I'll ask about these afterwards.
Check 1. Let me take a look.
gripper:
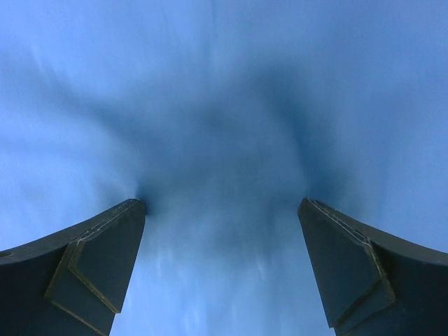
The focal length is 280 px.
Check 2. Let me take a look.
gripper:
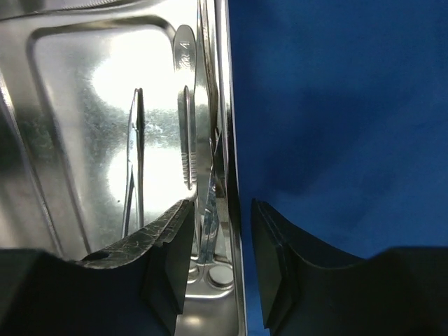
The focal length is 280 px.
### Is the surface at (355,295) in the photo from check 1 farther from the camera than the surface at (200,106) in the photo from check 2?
No.

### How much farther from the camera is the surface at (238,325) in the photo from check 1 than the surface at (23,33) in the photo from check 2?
3.1 cm.

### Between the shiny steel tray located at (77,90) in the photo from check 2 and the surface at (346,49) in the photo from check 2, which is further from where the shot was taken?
The shiny steel tray located at (77,90) in the photo from check 2.

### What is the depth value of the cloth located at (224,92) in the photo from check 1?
13.6 cm.

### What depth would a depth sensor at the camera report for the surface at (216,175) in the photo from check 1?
14.9 cm.

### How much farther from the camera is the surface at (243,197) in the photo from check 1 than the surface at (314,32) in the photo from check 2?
2.2 cm.

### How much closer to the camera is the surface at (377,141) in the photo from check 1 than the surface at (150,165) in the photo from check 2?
2.7 cm.

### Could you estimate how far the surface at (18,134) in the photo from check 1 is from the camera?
13.8 cm.

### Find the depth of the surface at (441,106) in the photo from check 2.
13.6 cm.

